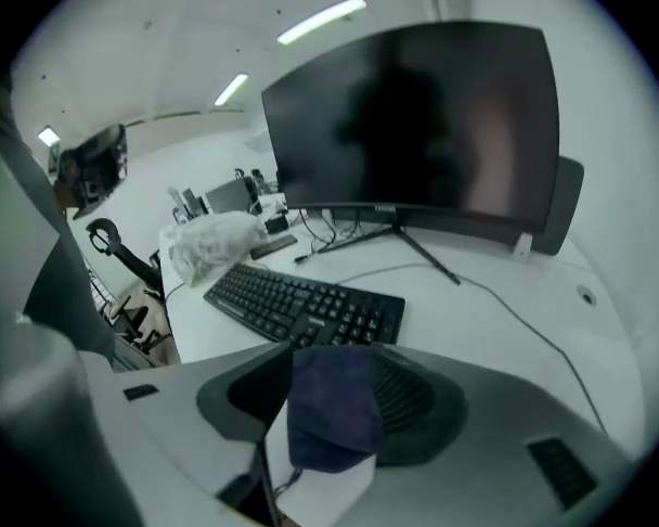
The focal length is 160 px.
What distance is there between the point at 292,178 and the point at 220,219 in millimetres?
266

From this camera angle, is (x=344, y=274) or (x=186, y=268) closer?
(x=344, y=274)

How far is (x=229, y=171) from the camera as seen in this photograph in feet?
12.034

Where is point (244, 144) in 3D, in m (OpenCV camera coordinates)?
(-2.428, -3.383, 3.761)

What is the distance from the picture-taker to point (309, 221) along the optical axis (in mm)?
638

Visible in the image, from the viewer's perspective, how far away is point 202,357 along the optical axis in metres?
0.226

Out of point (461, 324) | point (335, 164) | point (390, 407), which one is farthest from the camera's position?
point (335, 164)

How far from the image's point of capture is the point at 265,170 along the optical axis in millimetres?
4312

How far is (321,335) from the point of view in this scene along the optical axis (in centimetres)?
21.4

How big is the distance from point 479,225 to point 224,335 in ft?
2.011

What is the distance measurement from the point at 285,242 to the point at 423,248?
0.392 metres

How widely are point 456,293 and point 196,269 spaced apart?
636 mm

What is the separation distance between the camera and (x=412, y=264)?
318 millimetres

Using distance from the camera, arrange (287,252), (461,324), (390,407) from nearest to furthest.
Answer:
(390,407)
(461,324)
(287,252)

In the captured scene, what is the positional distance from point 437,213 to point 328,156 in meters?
0.247

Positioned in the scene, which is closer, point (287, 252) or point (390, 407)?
point (390, 407)

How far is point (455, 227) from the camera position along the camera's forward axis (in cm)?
35.9

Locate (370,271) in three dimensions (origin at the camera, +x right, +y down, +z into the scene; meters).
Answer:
(0.083, 0.017, 0.328)

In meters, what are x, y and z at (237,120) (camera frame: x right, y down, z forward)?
(-2.585, -4.016, 3.386)

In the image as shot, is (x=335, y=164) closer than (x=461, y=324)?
No

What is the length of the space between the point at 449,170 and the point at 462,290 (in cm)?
20.2

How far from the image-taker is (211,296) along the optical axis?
33.3 cm

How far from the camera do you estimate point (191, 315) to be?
31.8 centimetres
